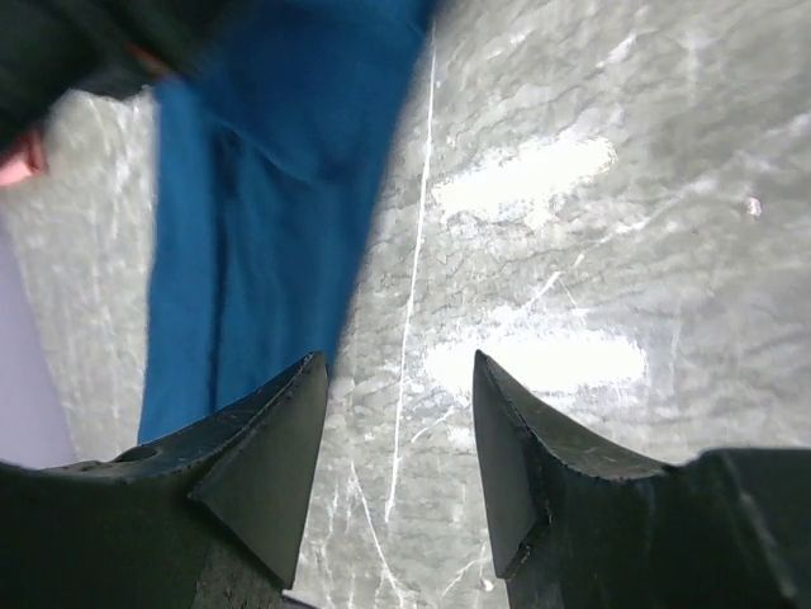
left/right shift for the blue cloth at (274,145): 9 cm to the left.
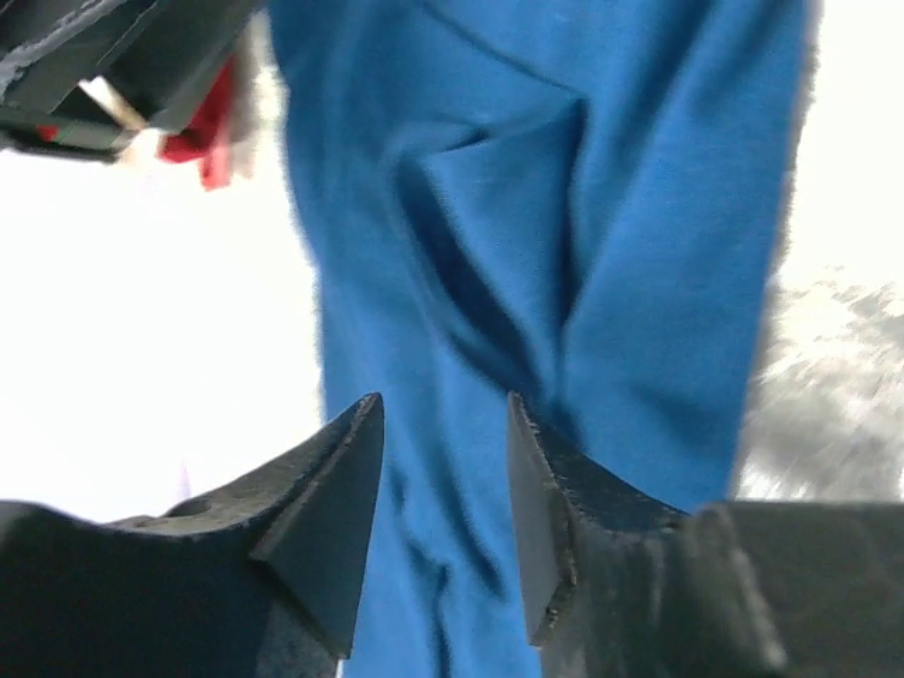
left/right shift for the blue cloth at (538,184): 3 cm to the right.
